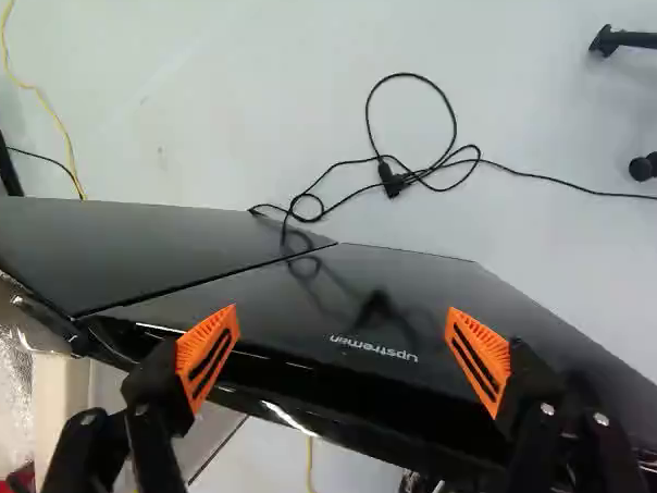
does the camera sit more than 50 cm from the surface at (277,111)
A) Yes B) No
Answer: A
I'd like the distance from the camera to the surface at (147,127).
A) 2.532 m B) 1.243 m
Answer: B
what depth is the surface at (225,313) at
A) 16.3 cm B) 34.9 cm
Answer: A
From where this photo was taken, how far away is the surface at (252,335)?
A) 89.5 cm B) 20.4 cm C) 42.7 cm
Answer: B
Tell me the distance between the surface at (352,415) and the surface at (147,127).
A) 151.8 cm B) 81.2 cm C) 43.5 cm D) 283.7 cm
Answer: A
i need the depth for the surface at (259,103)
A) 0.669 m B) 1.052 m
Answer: B
